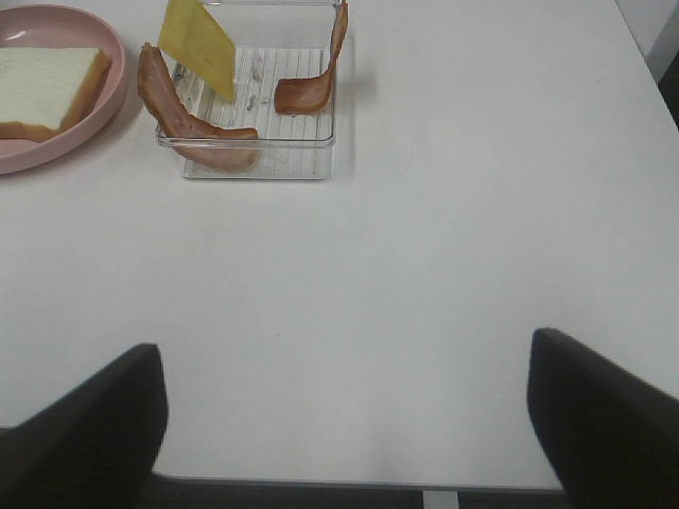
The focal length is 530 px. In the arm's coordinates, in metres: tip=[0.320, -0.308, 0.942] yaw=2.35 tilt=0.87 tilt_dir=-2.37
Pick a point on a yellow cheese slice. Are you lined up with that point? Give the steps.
Yellow cheese slice: pixel (192, 37)
Going straight down, the gripper lands at: (328, 467)
Offset right in the picture ≈ -0.115 m
Offset up in the picture ≈ 0.334 m
Picture right, in the arm's axes = (cos(yaw), sin(yaw)) = (cos(2.35), sin(2.35)) = (-0.703, 0.711)
Picture up, in the arm's axes = (-sin(yaw), cos(yaw)) = (-0.711, -0.703)
Move = offset right × picture right + offset up × picture up = -0.115 × (-0.703, 0.711) + 0.334 × (-0.711, -0.703) = (-0.157, -0.317) m
Goal = tip + move = (0.320, -0.308) + (-0.157, -0.317) = (0.163, -0.625) m
Distance to move = √((-0.157)² + (-0.317)²) = 0.354 m
Lined up (within 0.02 m)? 0.354 ≥ 0.02, so no
